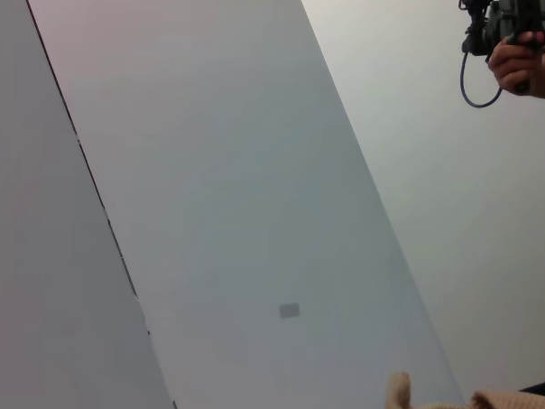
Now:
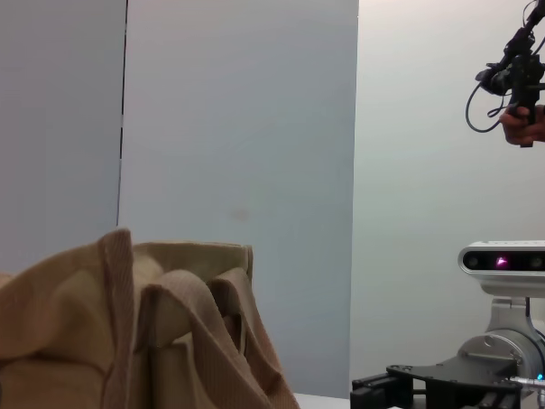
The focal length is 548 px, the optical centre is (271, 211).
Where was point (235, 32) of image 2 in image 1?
[204, 121]
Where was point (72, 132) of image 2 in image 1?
[85, 314]
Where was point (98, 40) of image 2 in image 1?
[67, 196]
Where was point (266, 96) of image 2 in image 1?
[264, 174]
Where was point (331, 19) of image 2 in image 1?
[295, 66]
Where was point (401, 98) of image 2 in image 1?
[369, 105]
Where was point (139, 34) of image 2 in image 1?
[104, 168]
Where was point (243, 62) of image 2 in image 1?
[225, 150]
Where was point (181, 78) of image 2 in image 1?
[169, 194]
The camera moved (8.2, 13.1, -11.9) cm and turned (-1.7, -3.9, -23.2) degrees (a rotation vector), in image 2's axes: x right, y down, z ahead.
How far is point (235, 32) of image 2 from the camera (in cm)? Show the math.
Match in image 1: (204, 121)
Lens distortion: small
Corrected for the turn = (204, 121) rotated by (1.7, 3.9, 23.2) degrees = (284, 93)
Shift in y = 93 - 32 = 61 px
Pixels from centre = 93 - 211 = -118 px
Depth = (focal length × move down - pixels from centre × move ahead) / shift = (548 × 13.1 - (-118) × (-11.9)) / 61 = (7178.8 - 1404.2) / 61 = 5774.6 / 61 = 94.7 cm
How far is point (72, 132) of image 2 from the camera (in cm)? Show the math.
Match in image 1: (85, 314)
Lens distortion: small
Corrected for the turn = (85, 314) rotated by (1.7, 3.9, 23.2) degrees = (104, 224)
Shift in y = 224 - 132 = 92 px
Pixels from centre = 224 - 211 = 13 px
Depth = (focal length × move down - pixels from centre × move ahead) / shift = (548 × 13.1 - 13 × (-11.9)) / 92 = (7178.8 - (-154.7)) / 92 = 7333.5 / 92 = 79.7 cm
